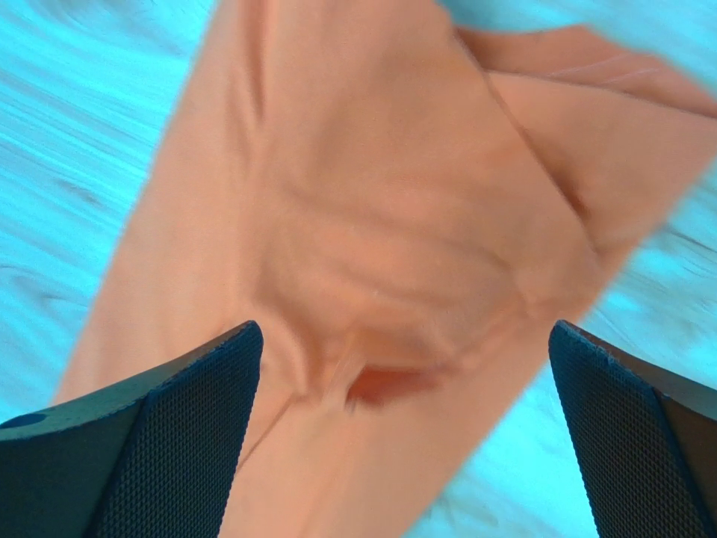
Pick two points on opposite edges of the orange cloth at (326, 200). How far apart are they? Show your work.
Physical span ≈ 22.5 cm
Edge pixels: (186, 85), (535, 373)
Span in the image = √((535 − 186)² + (373 − 85)²) = 452 px
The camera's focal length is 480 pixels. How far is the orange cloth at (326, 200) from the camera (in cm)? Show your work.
Depth = focal length × physical span ÷ span in the image = 480 × 22.5 ÷ 452 = 23.9 cm
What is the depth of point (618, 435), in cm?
10.0
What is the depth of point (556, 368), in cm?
14.4
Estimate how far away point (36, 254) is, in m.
0.269
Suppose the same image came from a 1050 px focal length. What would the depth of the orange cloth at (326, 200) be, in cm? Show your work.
Depth = focal length × physical span ÷ span in the image = 1050 × 22.5 ÷ 452 = 52.3 cm
